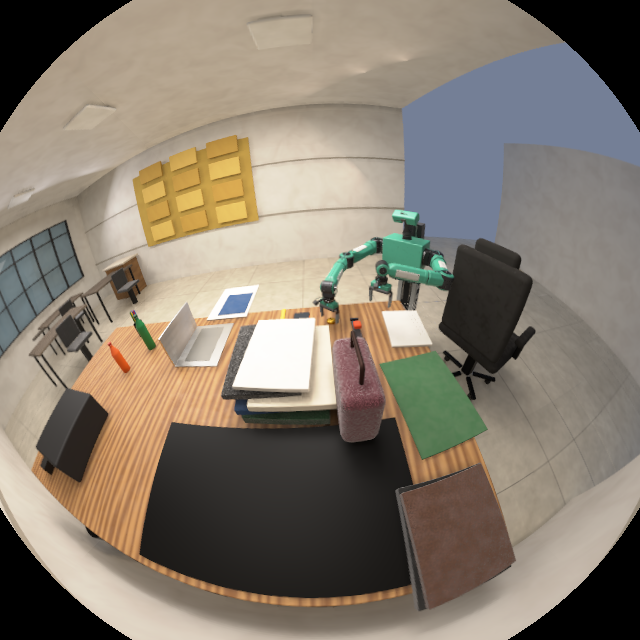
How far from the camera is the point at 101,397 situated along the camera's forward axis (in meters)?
0.881

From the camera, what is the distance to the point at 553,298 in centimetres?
277.5

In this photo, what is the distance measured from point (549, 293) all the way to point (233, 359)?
5.698 metres

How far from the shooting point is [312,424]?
825 millimetres

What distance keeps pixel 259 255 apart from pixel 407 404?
13.953 ft

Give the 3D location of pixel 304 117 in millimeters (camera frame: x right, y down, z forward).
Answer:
(-278, -3627, 2836)

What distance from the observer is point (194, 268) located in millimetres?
4422

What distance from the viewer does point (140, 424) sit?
2.565 feet

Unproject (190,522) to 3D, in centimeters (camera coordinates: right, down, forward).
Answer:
(-45.2, 70.6, 45.3)

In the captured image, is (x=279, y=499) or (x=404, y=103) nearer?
(x=279, y=499)

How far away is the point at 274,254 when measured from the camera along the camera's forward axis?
4.408 meters

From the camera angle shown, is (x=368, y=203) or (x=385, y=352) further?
(x=368, y=203)

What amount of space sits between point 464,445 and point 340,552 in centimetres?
59.9

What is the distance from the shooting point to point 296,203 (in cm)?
383.0

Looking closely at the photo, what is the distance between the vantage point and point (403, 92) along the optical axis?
196.0 cm

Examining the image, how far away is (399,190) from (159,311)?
5.061m

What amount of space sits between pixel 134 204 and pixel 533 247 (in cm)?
919.1

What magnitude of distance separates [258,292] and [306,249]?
5.037 feet

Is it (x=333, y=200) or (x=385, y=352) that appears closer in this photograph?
(x=385, y=352)

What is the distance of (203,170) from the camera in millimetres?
3192

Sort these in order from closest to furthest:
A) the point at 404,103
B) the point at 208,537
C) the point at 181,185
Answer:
the point at 208,537, the point at 404,103, the point at 181,185

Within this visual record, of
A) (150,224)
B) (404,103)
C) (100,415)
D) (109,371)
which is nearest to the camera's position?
(100,415)

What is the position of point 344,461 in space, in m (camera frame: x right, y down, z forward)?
(0.087, 0.500, 0.678)
